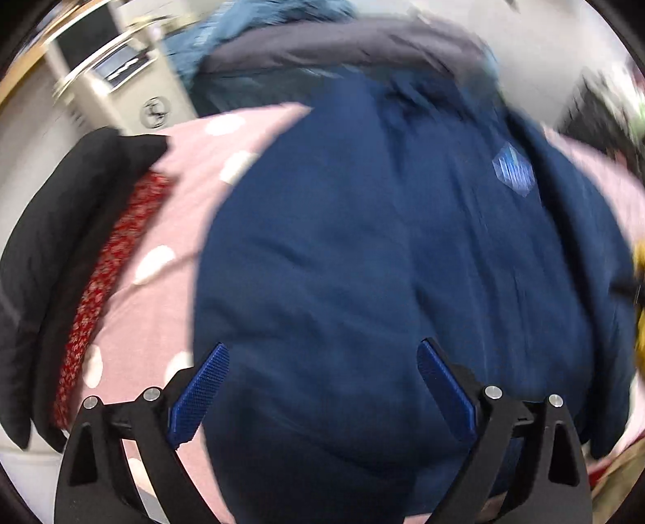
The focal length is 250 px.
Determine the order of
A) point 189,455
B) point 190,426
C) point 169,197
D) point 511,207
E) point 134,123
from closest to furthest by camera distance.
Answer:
point 190,426 → point 189,455 → point 511,207 → point 169,197 → point 134,123

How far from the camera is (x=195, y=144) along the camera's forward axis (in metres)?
0.41

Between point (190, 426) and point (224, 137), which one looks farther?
point (224, 137)

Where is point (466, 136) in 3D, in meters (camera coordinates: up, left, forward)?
(0.208, -0.236, 0.327)

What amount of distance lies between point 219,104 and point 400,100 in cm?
116.7

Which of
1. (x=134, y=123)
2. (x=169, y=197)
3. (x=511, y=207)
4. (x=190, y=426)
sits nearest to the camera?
(x=190, y=426)

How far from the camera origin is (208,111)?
46.47 inches

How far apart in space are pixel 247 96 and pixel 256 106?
0.07 m

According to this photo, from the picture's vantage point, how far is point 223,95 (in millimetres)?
1040

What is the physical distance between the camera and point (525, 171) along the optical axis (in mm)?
289

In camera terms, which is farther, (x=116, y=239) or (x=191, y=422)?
(x=116, y=239)

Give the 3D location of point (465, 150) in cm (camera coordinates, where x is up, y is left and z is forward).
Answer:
(17.1, -21.6, 31.1)

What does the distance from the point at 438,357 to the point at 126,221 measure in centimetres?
40.0

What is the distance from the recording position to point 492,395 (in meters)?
0.06

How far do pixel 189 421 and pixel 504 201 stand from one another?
0.38m

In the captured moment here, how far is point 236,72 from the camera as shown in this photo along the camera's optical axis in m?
0.88

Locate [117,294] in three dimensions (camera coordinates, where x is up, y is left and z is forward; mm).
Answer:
(-45, 306, 282)

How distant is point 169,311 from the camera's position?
0.877 ft

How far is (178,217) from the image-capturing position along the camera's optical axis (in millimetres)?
329

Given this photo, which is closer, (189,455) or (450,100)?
(189,455)

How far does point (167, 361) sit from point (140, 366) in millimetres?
49

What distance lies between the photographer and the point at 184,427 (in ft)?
0.20

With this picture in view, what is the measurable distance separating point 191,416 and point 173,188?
399 mm
